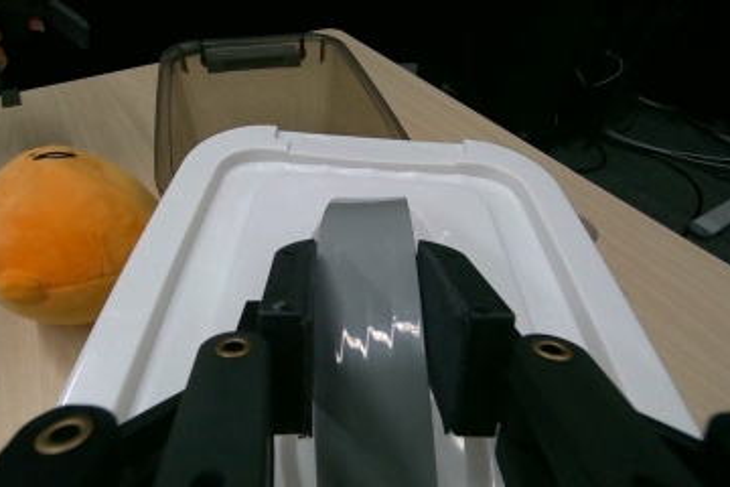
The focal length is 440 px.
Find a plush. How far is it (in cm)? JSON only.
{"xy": [61, 212], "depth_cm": 27.7}
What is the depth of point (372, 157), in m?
0.191
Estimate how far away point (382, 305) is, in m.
0.092
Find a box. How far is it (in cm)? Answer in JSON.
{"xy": [288, 82], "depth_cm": 43.9}
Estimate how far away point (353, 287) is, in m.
0.095
